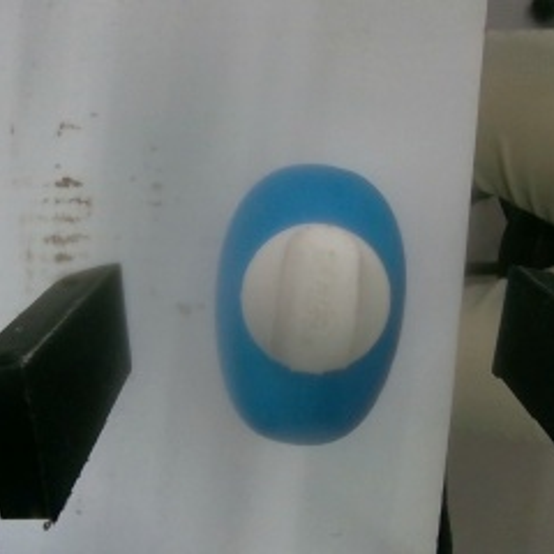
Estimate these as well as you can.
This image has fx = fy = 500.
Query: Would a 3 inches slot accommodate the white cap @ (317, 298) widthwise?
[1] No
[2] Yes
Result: 2
